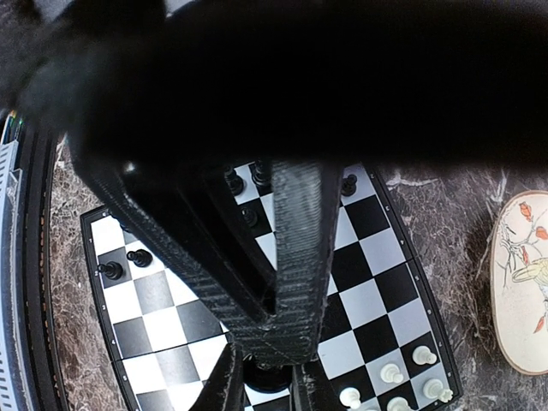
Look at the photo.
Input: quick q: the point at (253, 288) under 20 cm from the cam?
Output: yes
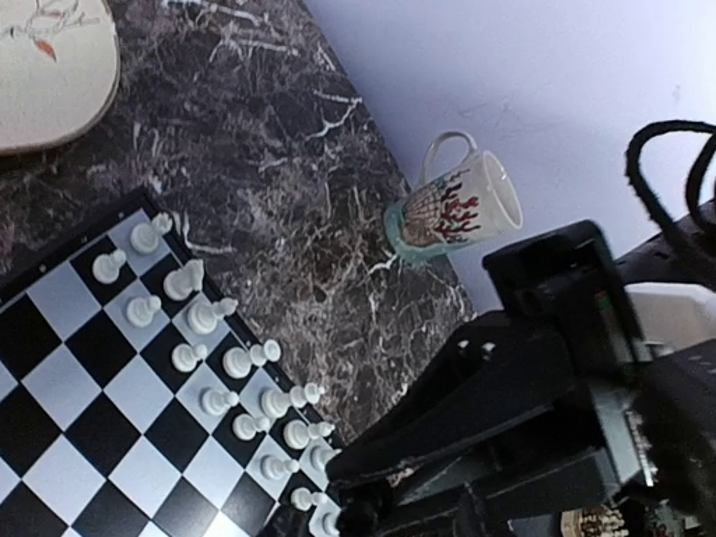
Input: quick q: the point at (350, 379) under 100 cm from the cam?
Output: yes
